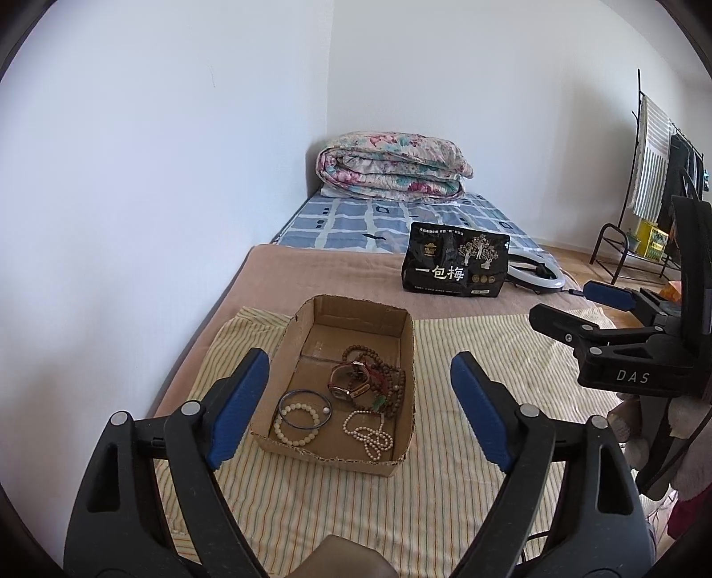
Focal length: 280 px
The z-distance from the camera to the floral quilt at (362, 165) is 47 in.
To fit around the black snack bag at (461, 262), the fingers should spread 6 in.
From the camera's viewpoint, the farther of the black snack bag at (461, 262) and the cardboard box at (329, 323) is the black snack bag.
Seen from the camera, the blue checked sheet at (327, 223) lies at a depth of 38 in.
